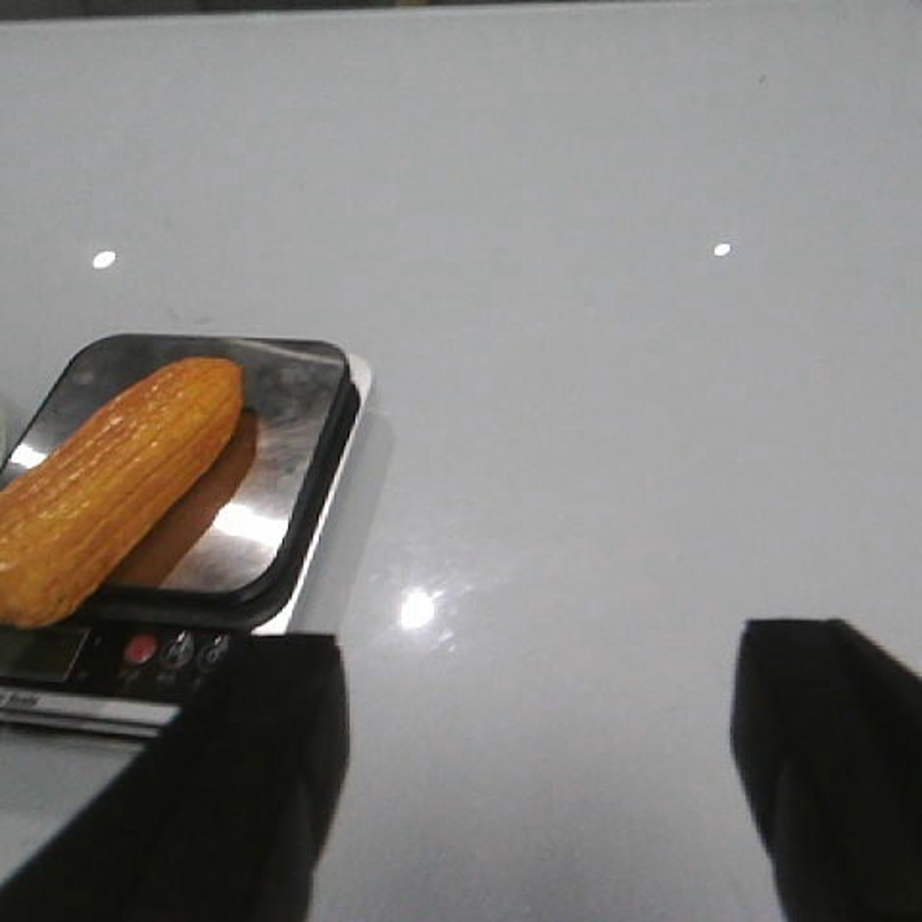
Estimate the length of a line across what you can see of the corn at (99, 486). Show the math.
True size ~ 4.5 cm
Edges: (59, 446), (146, 533)
Size in the image = sqrt((146 - 59)**2 + (533 - 446)**2) = 123 px
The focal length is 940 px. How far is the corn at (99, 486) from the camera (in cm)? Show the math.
Depth = focal length * true size / size in the image = 940 * 4.5 / 123 = 34.4 cm
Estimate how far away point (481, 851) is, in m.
0.32
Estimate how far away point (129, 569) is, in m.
0.36
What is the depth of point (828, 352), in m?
0.46
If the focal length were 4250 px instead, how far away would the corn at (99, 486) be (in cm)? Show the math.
Depth = focal length * true size / size in the image = 4250 * 4.5 / 123 = 155.5 cm
